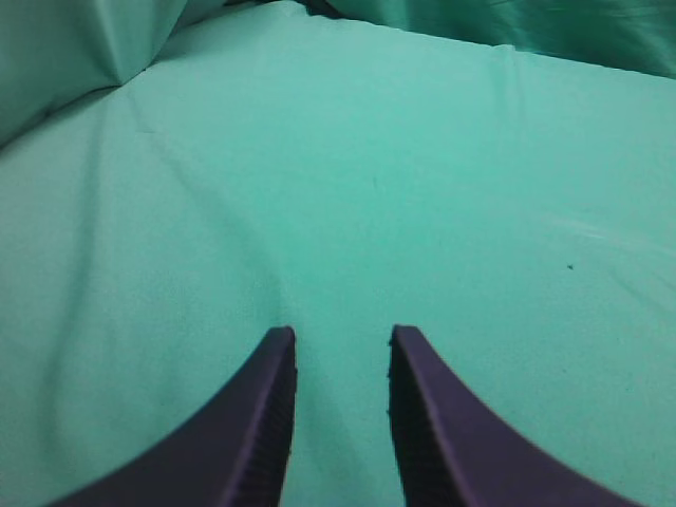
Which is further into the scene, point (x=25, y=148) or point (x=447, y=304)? The more distant is point (x=25, y=148).
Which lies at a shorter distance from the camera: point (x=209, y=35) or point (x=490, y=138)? Point (x=490, y=138) is nearer.
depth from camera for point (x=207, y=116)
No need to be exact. Somewhere near 0.45 m.
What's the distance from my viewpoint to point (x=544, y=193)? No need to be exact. Around 0.40 m.
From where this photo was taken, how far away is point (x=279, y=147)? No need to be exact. It's about 0.42 m away.
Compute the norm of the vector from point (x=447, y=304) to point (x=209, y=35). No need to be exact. I get 0.42 m.
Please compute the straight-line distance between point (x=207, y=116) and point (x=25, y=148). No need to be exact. I'd say 0.14 m.
